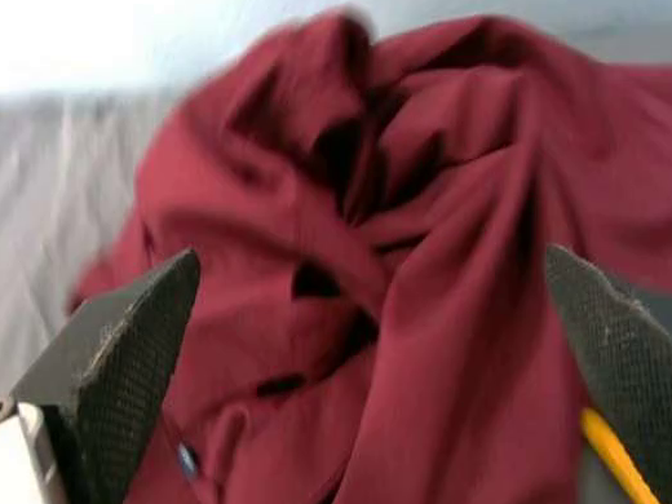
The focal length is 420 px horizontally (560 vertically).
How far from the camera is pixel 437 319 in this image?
0.631ft

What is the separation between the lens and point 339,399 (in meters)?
0.19

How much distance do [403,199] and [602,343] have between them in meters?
0.17

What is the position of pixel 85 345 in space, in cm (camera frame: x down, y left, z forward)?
(1.3, 4.7, 7.9)

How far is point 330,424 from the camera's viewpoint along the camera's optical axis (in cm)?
18.8

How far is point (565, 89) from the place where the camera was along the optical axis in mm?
269

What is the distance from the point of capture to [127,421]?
3.17 inches

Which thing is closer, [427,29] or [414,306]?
[414,306]

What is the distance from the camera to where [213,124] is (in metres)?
0.24

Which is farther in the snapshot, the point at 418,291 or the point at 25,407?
the point at 418,291

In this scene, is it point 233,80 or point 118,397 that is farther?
point 233,80

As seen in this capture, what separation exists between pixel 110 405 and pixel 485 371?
16.5 centimetres

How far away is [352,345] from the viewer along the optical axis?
0.21 meters

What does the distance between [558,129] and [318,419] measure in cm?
20.1

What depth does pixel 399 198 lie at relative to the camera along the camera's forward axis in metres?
0.25

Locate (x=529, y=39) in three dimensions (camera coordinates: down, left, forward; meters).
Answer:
(-0.105, -0.127, 0.276)

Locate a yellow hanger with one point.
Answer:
(624,463)

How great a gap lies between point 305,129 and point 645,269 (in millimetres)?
188
